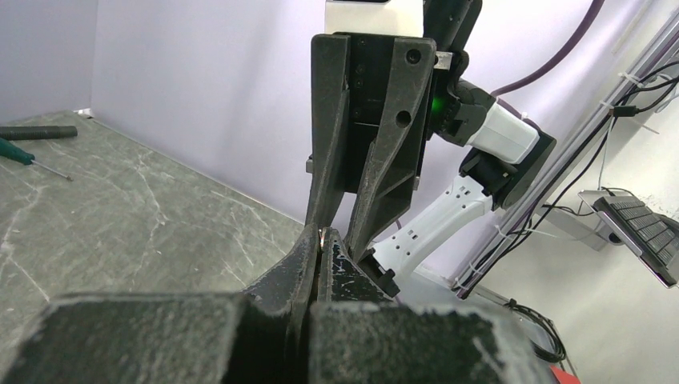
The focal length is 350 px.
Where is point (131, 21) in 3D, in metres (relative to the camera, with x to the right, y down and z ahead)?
(-0.450, -0.376, 0.743)

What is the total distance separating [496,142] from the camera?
16.58 inches

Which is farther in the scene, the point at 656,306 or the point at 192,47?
the point at 656,306

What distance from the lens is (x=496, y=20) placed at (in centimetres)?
62.7

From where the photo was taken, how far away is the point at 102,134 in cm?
76.2

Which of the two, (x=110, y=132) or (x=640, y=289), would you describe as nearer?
(x=110, y=132)

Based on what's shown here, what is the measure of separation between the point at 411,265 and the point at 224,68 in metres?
0.57

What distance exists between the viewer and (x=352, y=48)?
19.2cm

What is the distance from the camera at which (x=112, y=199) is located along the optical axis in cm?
61.7

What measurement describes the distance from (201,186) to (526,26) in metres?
0.72

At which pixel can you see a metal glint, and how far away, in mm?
(322, 235), 132 mm

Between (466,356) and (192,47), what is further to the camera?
(192,47)

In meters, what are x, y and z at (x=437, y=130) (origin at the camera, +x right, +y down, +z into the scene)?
(0.091, -0.058, 0.317)

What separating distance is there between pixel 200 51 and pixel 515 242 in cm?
79.1

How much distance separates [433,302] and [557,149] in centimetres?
40.5

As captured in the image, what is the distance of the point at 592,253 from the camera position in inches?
36.71

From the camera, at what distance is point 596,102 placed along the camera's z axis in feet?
2.16

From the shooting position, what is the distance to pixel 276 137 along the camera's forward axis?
0.79m
